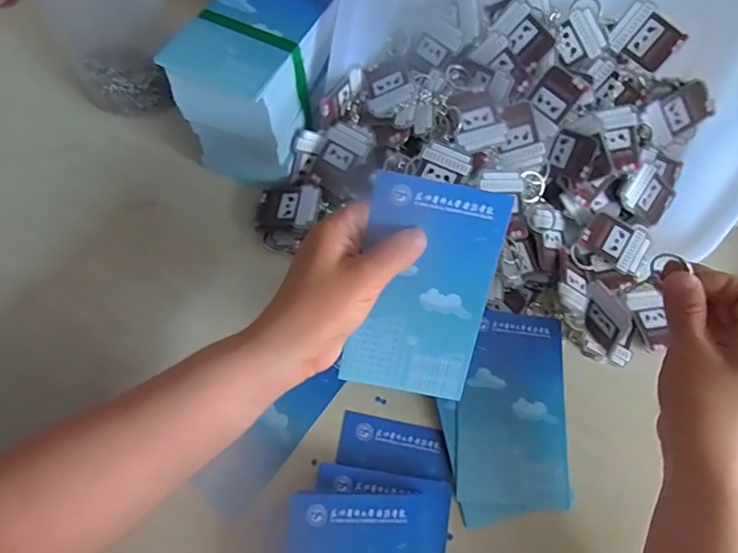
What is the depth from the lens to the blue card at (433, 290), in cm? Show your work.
Edges: (445, 182), (406, 391)
True size across the line of sight: about 13.0 cm
Size in pixels = sqrt((445 - 406)^2 + (391 - 182)^2) = 213 px
Focal length: about 510 px
Distance = focal length * true size / size in pixels = 510 * 13.0 / 213 = 31.1 cm
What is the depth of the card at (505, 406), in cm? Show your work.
Edges: (499, 312), (512, 517)
True size across the line of sight: about 14.8 cm
Size in pixels = sqrt((512 - 499)^2 + (517 - 312)^2) = 205 px
Distance = focal length * true size / size in pixels = 510 * 14.8 / 205 = 36.8 cm
